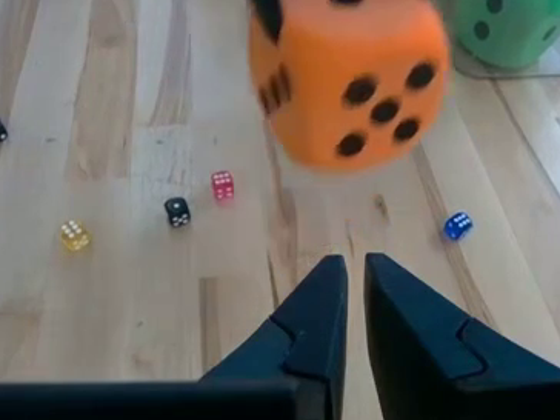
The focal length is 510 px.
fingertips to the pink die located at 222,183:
246 mm.
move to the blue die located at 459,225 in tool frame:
Right 84 mm / down 81 mm / forward 216 mm.
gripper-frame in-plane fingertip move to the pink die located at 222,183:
Left 76 mm / down 55 mm.
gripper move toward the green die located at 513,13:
Right 146 mm / up 54 mm / forward 335 mm.
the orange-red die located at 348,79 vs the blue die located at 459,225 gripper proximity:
The orange-red die.
